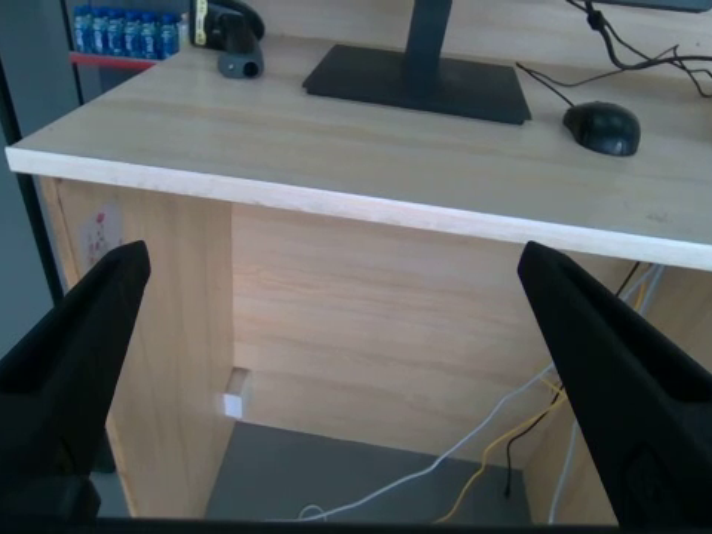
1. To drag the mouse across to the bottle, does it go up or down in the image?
up
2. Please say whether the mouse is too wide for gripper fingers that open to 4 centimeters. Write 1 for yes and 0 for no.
1
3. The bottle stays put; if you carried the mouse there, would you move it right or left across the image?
left
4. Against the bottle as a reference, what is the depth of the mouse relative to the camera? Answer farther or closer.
closer
